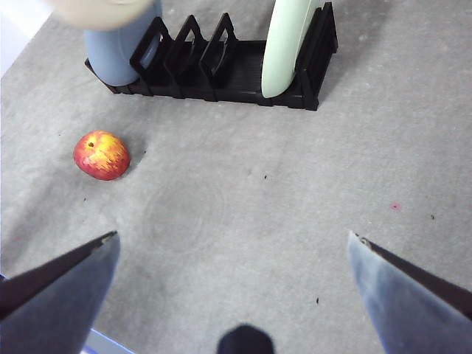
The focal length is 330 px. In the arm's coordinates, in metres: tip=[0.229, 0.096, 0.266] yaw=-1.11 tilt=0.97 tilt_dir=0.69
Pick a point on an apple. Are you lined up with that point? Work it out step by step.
Apple: pixel (100, 154)
Where the gripper would land if it went straight down: (320, 330)
Gap right in the picture: about -0.276 m
Gap up in the picture: about 0.233 m
Picture right, in the arm's axes = (cos(yaw), sin(yaw)) = (cos(-1.11), sin(-1.11)) = (0.445, -0.896)
Picture up, in the arm's axes = (-sin(yaw), cos(yaw)) = (0.896, 0.445)
Move = gap right * picture right + gap up * picture up = -0.276 * (0.445, -0.896) + 0.233 * (0.896, 0.445) = (0.086, 0.351) m
Target = tip + move = (0.229, 0.096) + (0.086, 0.351) = (0.315, 0.447) m
Distance to move = sqrt(0.086^2 + 0.351^2) = 0.361 m
Lined up (within 0.02 m)? 0.361 >= 0.02, so no
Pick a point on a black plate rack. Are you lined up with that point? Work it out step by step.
Black plate rack: pixel (215, 69)
Where the gripper would land if it went straight down: (320, 330)
Gap right in the picture: about -0.110 m
Gap up in the picture: about 0.372 m
Picture right, in the arm's axes = (cos(yaw), sin(yaw)) = (cos(-1.11), sin(-1.11)) = (0.445, -0.896)
Picture up, in the arm's axes = (-sin(yaw), cos(yaw)) = (0.896, 0.445)
Move = gap right * picture right + gap up * picture up = -0.110 * (0.445, -0.896) + 0.372 * (0.896, 0.445) = (0.284, 0.264) m
Target = tip + move = (0.229, 0.096) + (0.284, 0.264) = (0.513, 0.360) m
Distance to move = sqrt(0.284^2 + 0.264^2) = 0.388 m
Lined up (within 0.02 m)? 0.388 >= 0.02, so no
